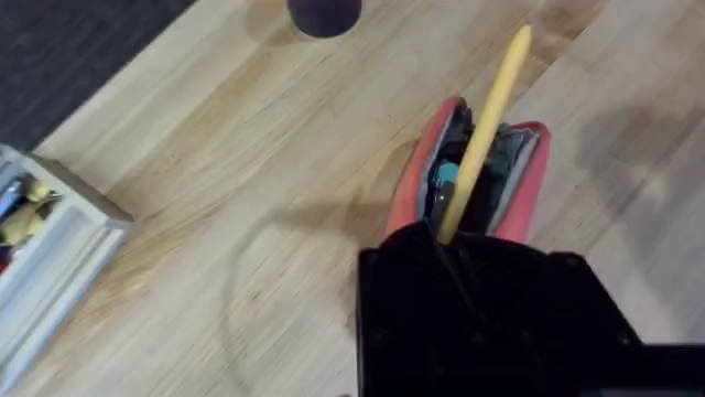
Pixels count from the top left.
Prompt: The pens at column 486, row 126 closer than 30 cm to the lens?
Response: Yes

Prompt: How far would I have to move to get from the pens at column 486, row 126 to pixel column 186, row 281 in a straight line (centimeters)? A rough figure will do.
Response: 30

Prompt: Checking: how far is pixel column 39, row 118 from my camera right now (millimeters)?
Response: 1294

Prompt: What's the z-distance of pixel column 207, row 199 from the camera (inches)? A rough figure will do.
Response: 15

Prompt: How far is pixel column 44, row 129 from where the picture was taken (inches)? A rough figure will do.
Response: 51

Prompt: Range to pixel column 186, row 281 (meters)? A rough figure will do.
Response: 0.36

